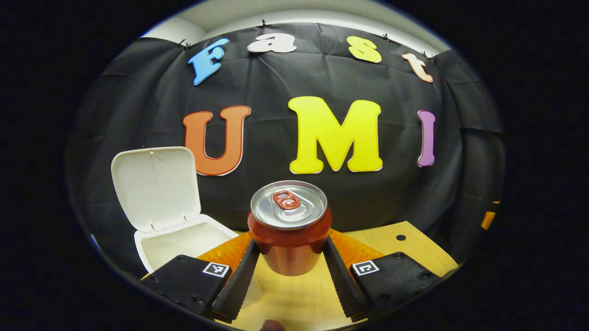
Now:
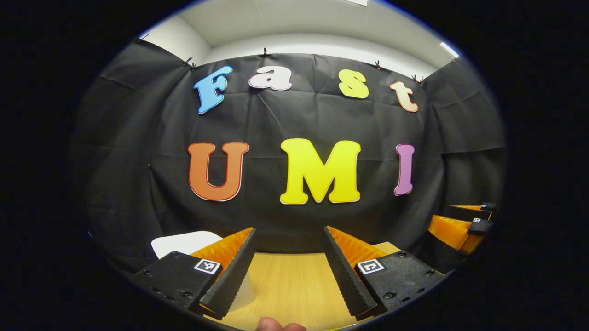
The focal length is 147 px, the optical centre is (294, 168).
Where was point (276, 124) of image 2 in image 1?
[281, 83]
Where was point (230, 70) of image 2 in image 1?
[226, 41]
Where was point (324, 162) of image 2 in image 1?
[340, 123]
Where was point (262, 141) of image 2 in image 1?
[266, 103]
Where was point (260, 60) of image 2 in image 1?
[259, 31]
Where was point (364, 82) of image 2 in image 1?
[375, 49]
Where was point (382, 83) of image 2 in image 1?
[393, 52]
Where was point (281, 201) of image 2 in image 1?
[292, 170]
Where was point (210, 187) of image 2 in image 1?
[208, 160]
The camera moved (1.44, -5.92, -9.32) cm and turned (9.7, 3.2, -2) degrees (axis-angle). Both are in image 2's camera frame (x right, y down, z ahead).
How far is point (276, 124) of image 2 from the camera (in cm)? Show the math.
Match in image 1: (281, 83)
Lens distortion: too large to triangulate
Estimated depth ~ 60.3 cm
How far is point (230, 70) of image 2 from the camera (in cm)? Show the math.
Match in image 1: (226, 41)
Lens distortion: too large to triangulate
Estimated depth ~ 60.6 cm
